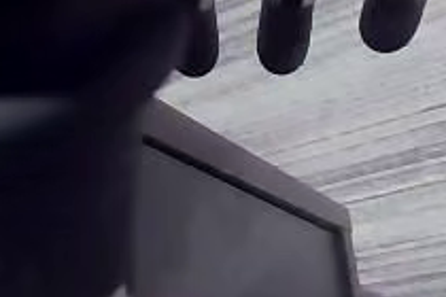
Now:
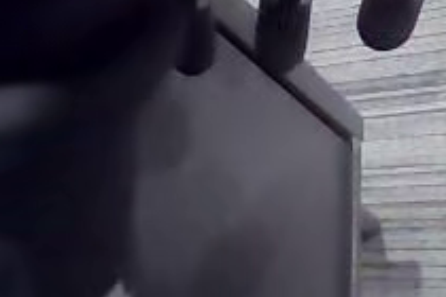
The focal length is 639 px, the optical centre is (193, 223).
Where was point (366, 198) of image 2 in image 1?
[367, 280]
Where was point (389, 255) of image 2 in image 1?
out of view
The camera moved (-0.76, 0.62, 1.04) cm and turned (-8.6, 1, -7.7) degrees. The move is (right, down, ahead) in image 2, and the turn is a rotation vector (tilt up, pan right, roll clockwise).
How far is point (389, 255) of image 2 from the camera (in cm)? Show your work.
Match in image 1: out of view, so can't triangulate
Depth by eye ≈ 59.4 cm
